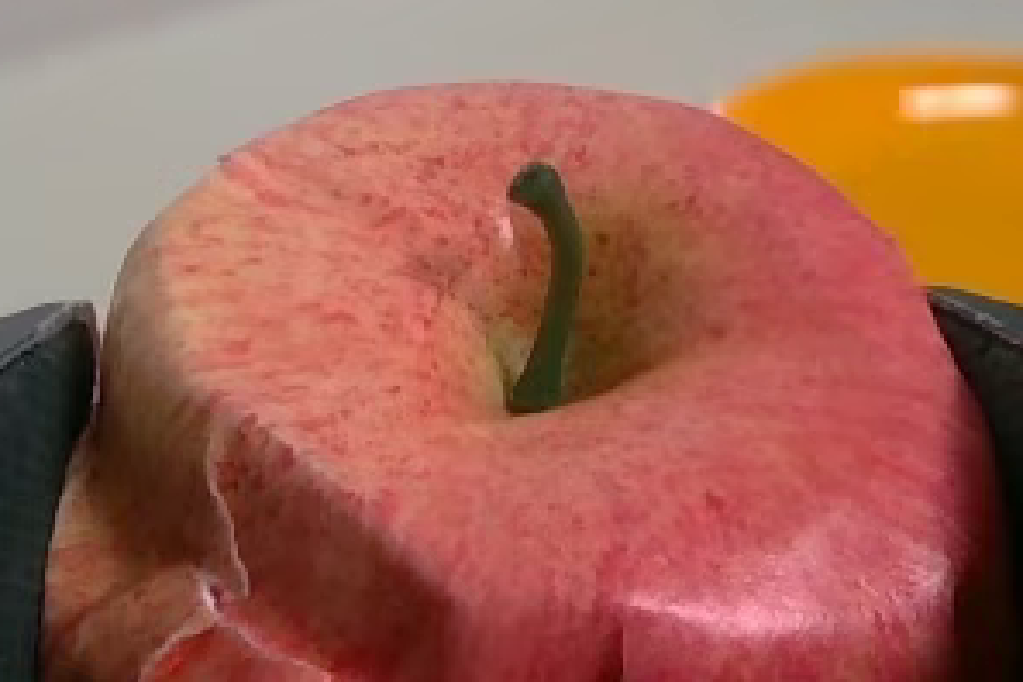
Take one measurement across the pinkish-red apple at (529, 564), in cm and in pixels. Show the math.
True size ~ 5.8 cm
Edge pixels: (49, 564), (1004, 564)
Apparent size = 1004 - 49 = 955 px
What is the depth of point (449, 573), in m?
0.069
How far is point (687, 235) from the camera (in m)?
0.103
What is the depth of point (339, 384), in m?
0.083
